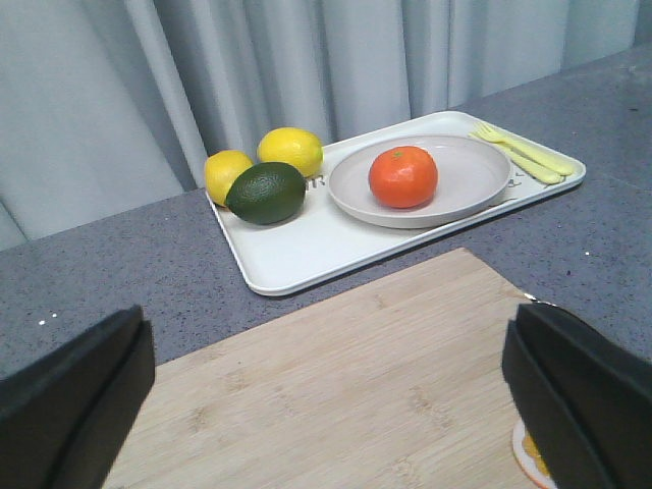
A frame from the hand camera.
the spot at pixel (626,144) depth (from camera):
58.4 cm
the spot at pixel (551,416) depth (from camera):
8.3 cm
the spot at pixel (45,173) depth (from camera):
58.0 cm
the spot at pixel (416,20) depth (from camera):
71.6 cm
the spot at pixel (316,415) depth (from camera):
31.9 cm
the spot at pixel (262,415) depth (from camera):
32.4 cm
